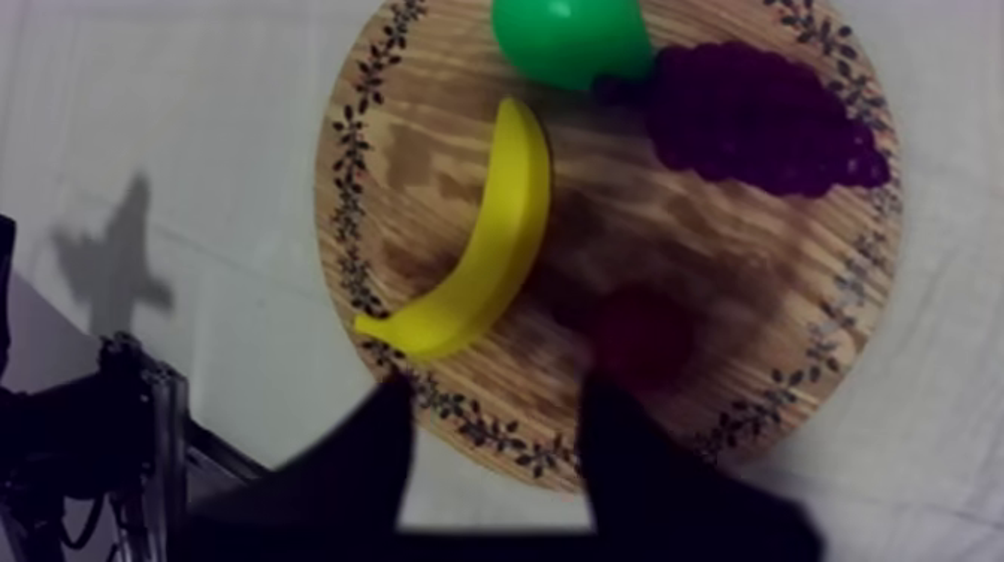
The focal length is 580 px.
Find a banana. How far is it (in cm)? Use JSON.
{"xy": [447, 317], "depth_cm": 27.4}
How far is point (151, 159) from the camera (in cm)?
37.8
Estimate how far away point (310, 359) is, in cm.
35.0
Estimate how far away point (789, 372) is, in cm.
25.6
